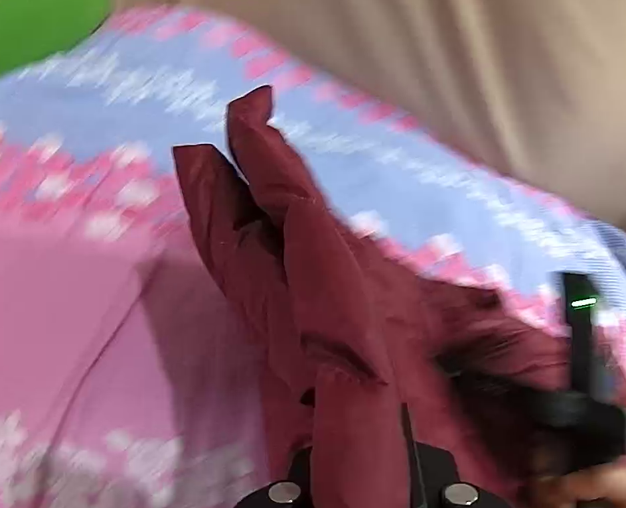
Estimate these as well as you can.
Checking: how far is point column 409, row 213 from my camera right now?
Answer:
19.2 inches
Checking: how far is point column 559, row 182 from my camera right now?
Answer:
25.3 inches
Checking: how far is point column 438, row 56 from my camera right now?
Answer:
20.8 inches
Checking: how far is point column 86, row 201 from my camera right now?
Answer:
12.9 inches
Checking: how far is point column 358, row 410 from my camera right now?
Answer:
3.5 inches
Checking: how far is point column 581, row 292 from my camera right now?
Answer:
8.6 inches
